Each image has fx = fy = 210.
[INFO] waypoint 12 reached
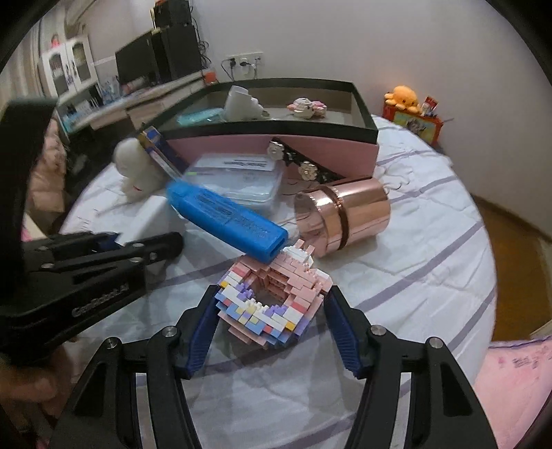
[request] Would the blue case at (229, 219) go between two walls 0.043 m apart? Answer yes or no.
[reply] Yes.
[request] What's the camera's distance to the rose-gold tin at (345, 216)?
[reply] 0.122 m.
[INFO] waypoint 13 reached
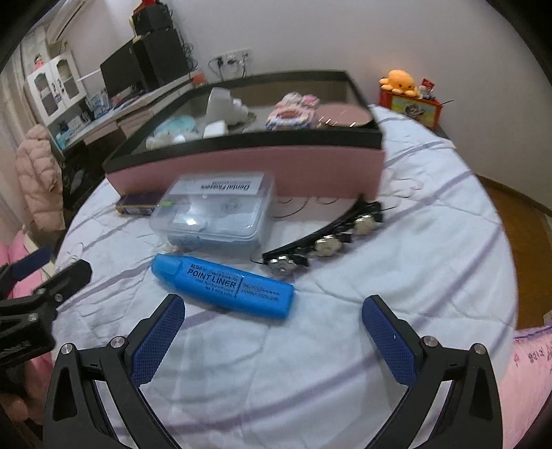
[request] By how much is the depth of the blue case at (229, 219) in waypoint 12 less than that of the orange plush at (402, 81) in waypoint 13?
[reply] 0.551 m.
